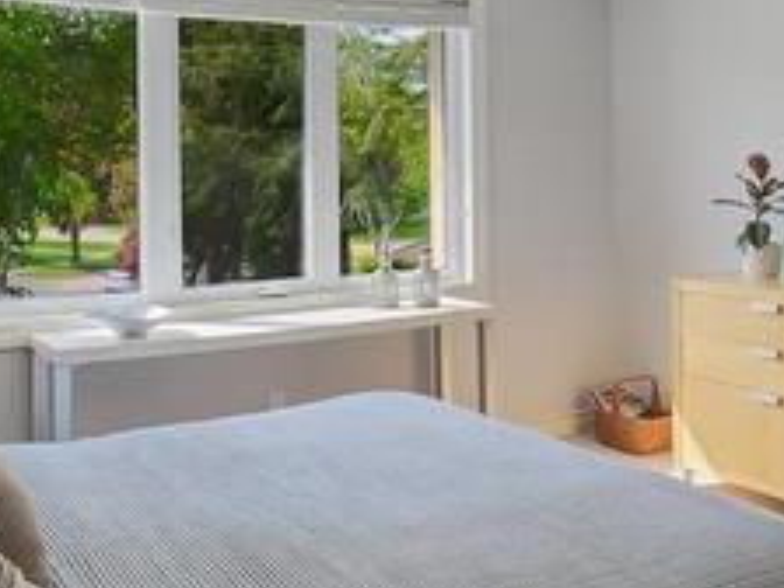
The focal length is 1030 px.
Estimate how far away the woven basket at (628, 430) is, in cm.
435.2
